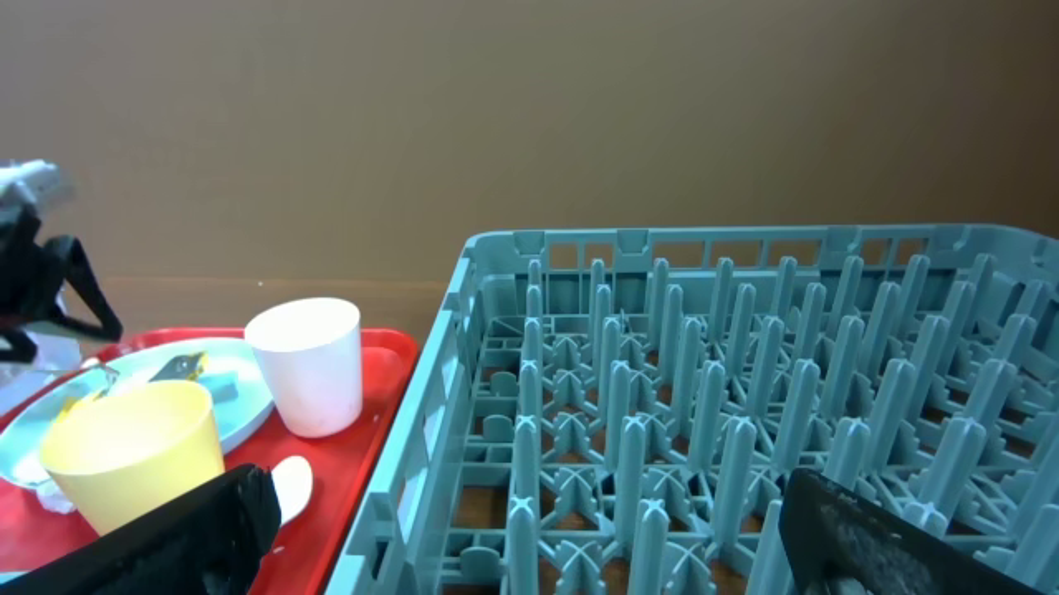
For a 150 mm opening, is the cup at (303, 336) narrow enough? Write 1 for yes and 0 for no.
1
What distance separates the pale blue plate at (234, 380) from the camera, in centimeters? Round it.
42 cm or so.
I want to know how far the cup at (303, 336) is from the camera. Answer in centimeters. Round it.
The cup at (303, 336) sits about 37 cm away.
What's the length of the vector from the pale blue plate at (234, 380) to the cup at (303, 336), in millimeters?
About 97 mm apart.
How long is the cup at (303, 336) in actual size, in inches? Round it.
Around 4 in long.
